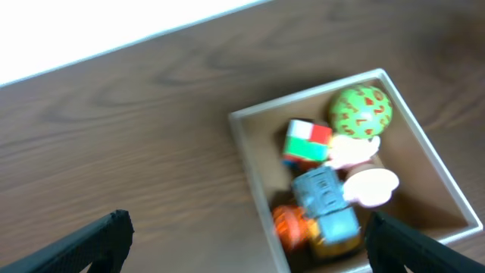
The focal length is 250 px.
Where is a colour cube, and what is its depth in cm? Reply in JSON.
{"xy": [305, 154], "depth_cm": 30.7}
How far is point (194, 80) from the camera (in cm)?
42.3
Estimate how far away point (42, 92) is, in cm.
43.7
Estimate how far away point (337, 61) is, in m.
0.416
